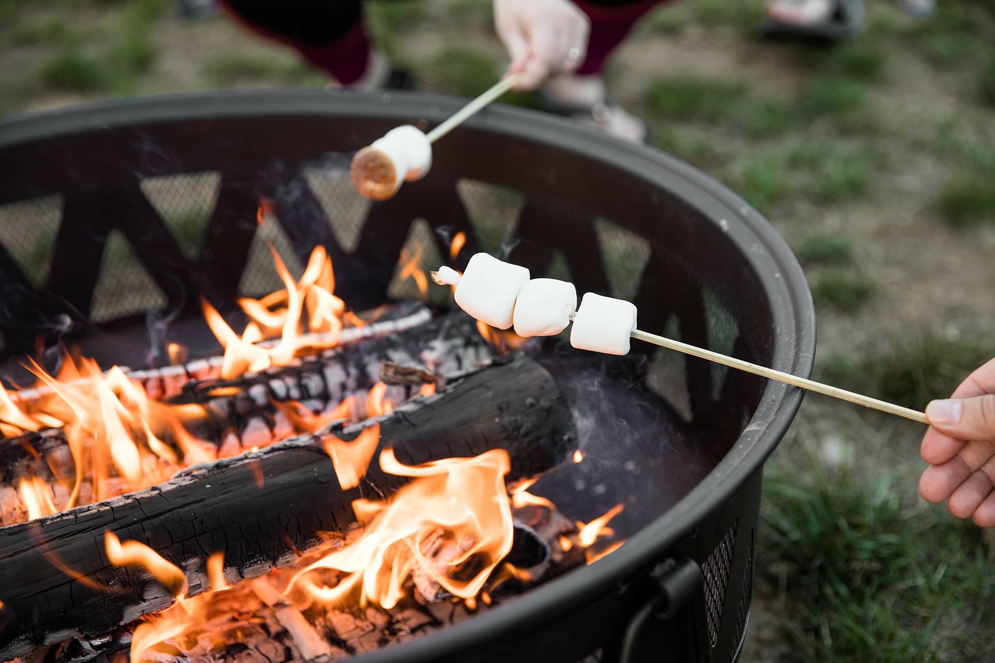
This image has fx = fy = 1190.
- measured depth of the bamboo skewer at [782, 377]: 20.6 inches.
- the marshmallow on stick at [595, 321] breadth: 1.0 inches.
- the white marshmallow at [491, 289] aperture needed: 1.1 inches.
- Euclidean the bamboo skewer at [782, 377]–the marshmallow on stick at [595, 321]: 3.4 inches.
